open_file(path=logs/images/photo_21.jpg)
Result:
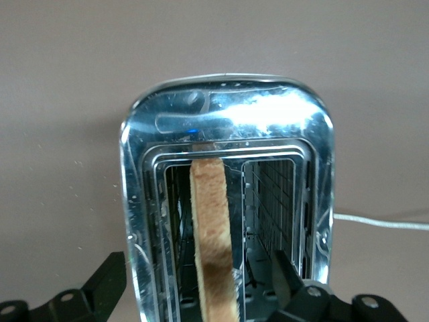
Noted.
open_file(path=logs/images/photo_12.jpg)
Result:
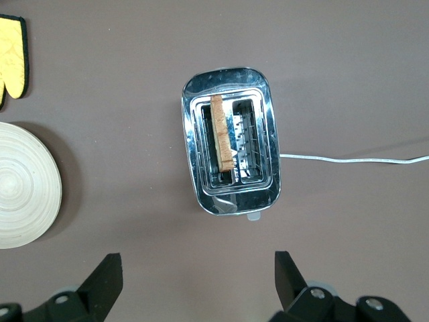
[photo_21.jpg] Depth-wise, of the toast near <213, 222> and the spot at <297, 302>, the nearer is the spot at <297, 302>.
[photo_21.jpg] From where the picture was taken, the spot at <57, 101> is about 33.0 centimetres away.
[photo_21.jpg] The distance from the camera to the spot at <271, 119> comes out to 17.0 centimetres.
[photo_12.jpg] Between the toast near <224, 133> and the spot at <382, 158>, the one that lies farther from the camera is the spot at <382, 158>.
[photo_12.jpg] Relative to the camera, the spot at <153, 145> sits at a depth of 62.3 centimetres.
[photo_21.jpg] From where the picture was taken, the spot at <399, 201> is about 39.2 centimetres away.
